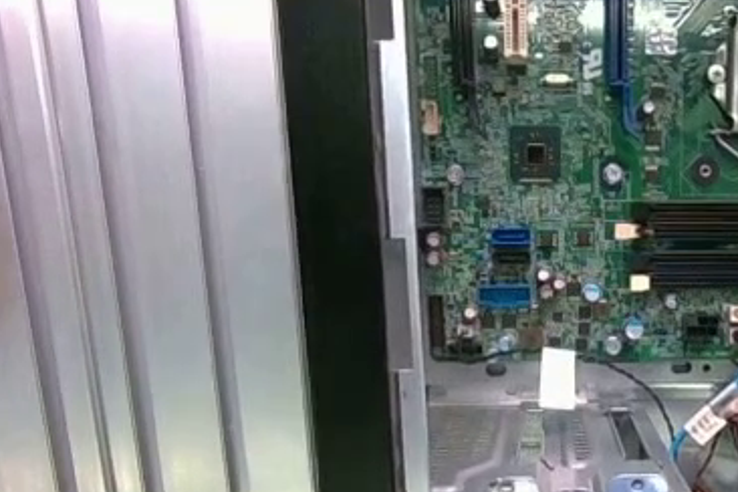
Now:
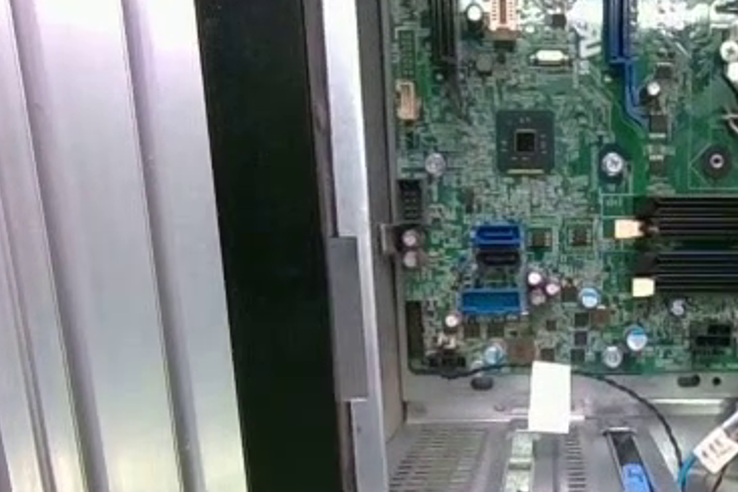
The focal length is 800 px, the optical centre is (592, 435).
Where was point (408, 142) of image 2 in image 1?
[431, 154]
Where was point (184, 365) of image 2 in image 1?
[228, 354]
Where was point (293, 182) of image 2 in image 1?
[356, 195]
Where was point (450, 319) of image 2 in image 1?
[468, 311]
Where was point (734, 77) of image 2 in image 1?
[720, 96]
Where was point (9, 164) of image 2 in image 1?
[75, 175]
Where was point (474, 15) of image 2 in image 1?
[490, 43]
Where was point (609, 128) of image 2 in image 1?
[610, 141]
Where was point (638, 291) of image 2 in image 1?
[635, 286]
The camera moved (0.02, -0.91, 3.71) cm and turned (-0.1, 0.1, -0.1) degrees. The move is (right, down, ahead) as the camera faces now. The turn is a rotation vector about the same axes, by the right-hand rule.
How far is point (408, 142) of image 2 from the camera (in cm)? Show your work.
In image 1: (431, 154)
Lens distortion: small
Corrected for the turn = (431, 154) rotated by (0.1, -0.1, 0.1) degrees = (430, 152)
Parallax in x = 430 - 408 = 22 px
Pixels from centre = 430 - 592 = -162 px
Depth = (focal length * move right - pixels from centre * move ahead) / parallax = (800 * 0.02 - (-162) * 3.71) / 22 = (16 - (-601.02)) / 22 = 617.02 / 22 = 28.0 cm
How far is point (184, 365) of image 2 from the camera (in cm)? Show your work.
In image 1: (228, 354)
Lens distortion: small
Corrected for the turn = (228, 354) rotated by (0.1, -0.1, 0.1) degrees = (226, 352)
Parallax in x = 226 - 184 = 42 px
Pixels from centre = 226 - 592 = -366 px
Depth = (focal length * move right - pixels from centre * move ahead) / parallax = (800 * 0.02 - (-366) * 3.71) / 42 = (16 - (-1357.86)) / 42 = 1373.86 / 42 = 32.7 cm
